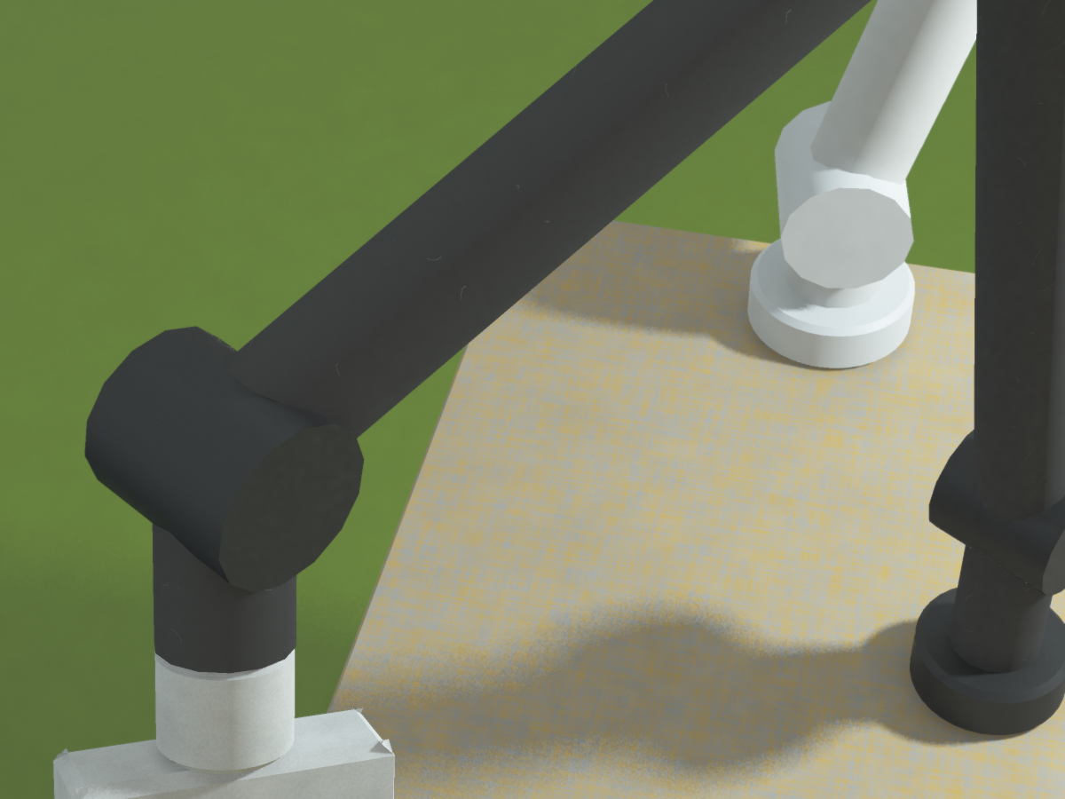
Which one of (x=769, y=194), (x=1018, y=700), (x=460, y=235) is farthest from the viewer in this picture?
(x=769, y=194)

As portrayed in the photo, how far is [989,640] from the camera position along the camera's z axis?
4.042 ft

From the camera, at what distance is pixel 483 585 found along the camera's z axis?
1.340 meters

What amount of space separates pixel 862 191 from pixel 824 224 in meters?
0.033

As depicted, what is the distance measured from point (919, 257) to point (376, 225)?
0.627 meters

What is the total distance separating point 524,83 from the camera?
2.891 metres

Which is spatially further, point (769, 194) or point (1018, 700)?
point (769, 194)

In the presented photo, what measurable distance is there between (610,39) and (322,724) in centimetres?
27.1

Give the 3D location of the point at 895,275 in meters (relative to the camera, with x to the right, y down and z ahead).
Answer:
(0.233, -0.080, 1.486)

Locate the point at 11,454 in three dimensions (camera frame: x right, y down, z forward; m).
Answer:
(-0.545, 0.057, 2.417)

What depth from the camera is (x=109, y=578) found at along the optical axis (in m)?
2.291

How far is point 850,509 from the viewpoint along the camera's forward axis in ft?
4.540

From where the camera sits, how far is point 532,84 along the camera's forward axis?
9.480 ft

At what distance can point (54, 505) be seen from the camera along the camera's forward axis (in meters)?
2.363

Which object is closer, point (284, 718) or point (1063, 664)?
point (284, 718)

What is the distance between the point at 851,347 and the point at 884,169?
12.7 cm

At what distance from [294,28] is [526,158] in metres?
2.248

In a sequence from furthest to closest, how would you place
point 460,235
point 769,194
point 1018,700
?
point 769,194 > point 1018,700 > point 460,235

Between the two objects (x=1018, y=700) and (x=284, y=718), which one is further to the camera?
(x=1018, y=700)

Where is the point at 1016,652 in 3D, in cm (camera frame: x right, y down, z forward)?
(25.9, 13.5, 123.6)

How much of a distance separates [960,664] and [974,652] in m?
0.012

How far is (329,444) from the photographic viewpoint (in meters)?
0.780

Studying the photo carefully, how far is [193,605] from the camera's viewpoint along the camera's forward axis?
2.596 feet
